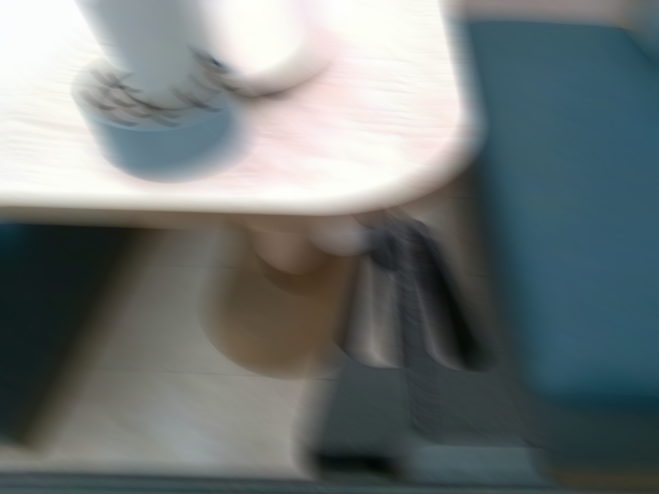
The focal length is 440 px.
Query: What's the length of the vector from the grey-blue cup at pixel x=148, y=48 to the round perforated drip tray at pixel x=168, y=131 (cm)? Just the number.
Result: 6.1
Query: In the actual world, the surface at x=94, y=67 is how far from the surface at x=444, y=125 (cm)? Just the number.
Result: 40.2
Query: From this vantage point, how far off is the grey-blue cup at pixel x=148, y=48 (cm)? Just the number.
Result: 34.0
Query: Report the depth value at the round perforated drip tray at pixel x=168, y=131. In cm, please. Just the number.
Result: 35.1
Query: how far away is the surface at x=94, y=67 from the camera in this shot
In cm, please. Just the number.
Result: 52.1
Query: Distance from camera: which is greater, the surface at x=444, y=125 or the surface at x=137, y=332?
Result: surface at x=137, y=332
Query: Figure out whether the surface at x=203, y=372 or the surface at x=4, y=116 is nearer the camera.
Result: surface at x=4, y=116
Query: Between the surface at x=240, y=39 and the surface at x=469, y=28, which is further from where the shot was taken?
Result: surface at x=469, y=28
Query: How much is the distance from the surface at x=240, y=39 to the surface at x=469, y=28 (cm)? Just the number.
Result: 102.3
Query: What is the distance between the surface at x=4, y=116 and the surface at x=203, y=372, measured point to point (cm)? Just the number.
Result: 73.9
